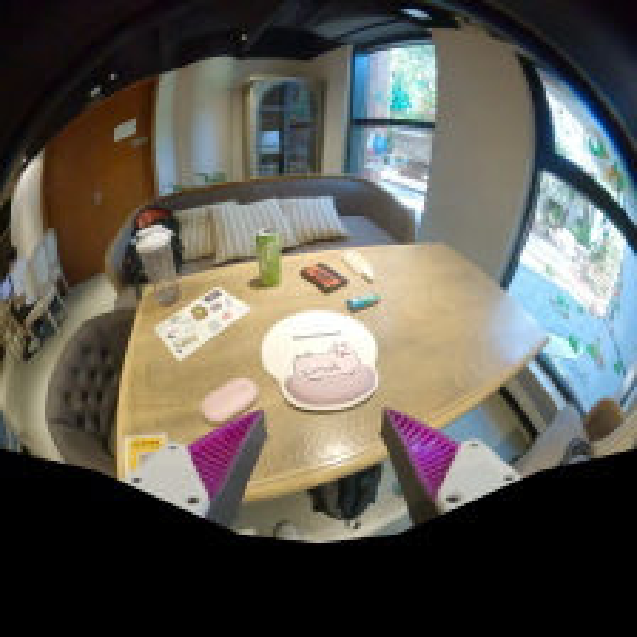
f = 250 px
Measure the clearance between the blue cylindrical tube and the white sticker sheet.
22.8 cm
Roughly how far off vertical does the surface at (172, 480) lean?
51 degrees
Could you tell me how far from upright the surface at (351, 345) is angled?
89 degrees
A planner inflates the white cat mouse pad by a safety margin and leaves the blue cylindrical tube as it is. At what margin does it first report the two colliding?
2.5 cm
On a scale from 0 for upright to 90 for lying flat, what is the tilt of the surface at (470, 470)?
49 degrees
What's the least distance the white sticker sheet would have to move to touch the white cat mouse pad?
8.5 cm
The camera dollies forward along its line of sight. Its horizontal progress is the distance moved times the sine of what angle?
49 degrees
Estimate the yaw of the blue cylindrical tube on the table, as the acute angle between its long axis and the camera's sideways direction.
23 degrees
